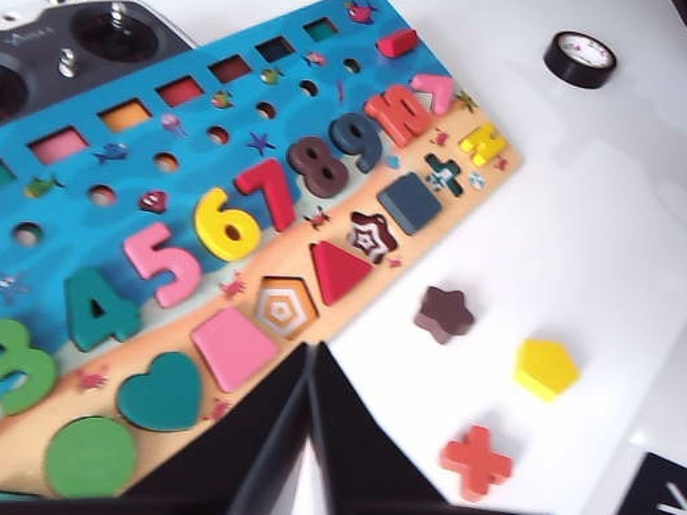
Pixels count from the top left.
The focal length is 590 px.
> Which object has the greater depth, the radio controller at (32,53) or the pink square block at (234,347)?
It's the radio controller.
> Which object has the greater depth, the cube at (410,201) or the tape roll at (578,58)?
It's the tape roll.
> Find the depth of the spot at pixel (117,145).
0.336 meters or so.
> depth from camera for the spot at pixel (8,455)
It's about 0.253 meters away.
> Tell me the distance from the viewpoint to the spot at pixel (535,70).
About 0.598 meters.
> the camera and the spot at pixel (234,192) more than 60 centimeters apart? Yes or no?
No
